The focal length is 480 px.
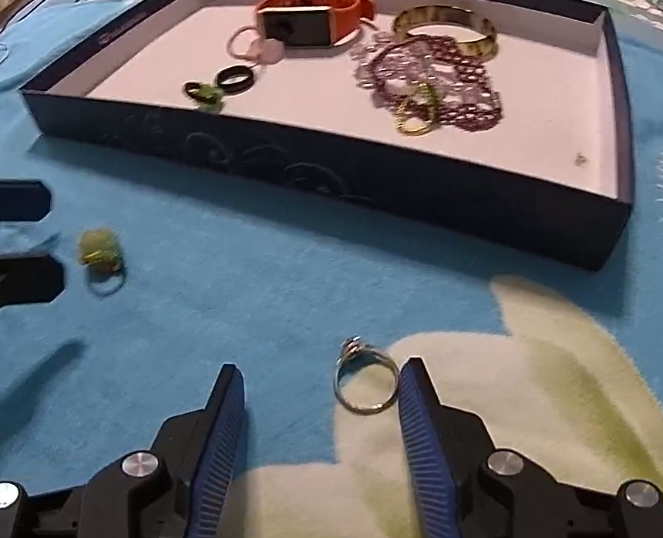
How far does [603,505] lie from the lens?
0.229 ft

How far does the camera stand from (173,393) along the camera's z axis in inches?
5.24

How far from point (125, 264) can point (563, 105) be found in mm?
211

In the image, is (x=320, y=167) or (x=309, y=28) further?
(x=309, y=28)

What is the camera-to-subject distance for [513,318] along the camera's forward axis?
13.8 cm

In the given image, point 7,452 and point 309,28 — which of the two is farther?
point 309,28

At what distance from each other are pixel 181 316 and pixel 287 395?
0.152ft

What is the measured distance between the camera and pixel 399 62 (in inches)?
8.33

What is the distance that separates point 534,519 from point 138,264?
0.152m

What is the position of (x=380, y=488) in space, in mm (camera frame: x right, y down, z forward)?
(13, 56, 112)

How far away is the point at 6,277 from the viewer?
122mm

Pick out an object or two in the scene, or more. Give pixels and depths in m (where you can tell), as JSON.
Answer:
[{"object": "dark blue tray", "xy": [329, 179], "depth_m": 0.167}, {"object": "silver ring", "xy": [363, 381]}, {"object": "yellow-green ring", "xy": [100, 250]}]

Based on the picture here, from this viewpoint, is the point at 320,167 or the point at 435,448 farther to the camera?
the point at 320,167

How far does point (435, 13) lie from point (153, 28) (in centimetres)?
19.5

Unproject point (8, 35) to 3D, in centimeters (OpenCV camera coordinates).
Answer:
(-36.0, -26.2, 39.2)

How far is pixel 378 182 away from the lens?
6.20 inches

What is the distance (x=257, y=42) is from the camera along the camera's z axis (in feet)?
0.791

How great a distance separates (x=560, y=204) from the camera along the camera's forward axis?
131 mm
